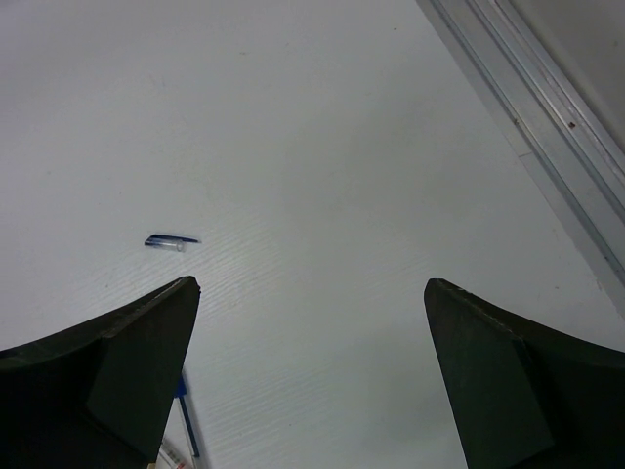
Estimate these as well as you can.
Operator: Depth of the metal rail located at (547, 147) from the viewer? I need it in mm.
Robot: 347 millimetres
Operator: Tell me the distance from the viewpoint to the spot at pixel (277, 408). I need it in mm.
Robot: 310 millimetres
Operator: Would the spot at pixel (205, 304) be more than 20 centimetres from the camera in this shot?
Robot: yep
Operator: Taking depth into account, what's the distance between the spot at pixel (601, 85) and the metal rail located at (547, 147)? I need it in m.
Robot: 0.081 metres
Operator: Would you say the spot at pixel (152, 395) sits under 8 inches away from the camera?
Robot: yep
